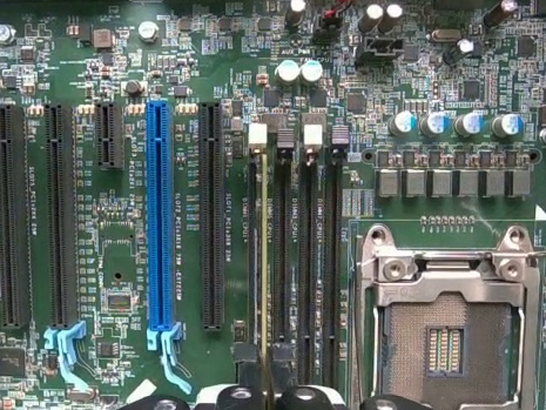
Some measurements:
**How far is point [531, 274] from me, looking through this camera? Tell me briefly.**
19.3 centimetres or so.

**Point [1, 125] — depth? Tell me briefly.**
Somewhere near 17.5 centimetres.

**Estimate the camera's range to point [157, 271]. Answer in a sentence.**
It's 18.1 centimetres away.

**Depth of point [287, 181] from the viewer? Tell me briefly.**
Depth: 18.6 centimetres.

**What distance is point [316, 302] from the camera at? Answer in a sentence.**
It's about 19.0 centimetres away.

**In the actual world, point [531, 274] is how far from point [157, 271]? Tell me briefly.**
Just about 15.1 centimetres.

